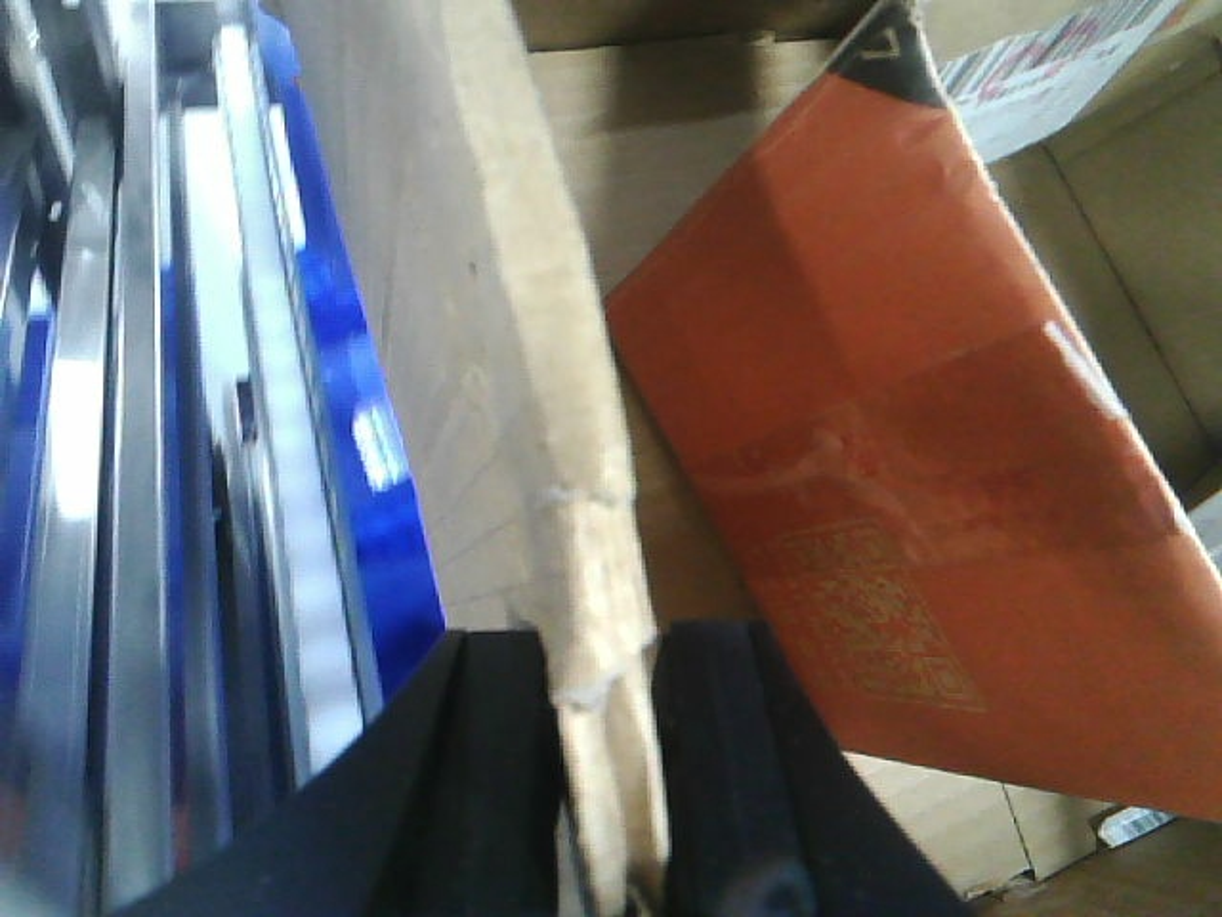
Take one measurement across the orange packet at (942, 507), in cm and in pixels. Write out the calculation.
True size: about 15.1 cm
Edges: (747, 153), (1103, 799)
Apparent size = sqrt((1103 - 747)^2 + (799 - 153)^2) = 738 px
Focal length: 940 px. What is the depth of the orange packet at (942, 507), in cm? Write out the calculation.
Distance = focal length * true size / apparent size = 940 * 15.1 / 738 = 19.2 cm
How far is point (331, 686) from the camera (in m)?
0.397
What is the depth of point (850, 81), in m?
0.160
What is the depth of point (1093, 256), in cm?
36.5
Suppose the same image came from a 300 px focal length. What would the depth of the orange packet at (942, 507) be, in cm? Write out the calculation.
Distance = focal length * true size / apparent size = 300 * 15.1 / 738 = 6.1 cm
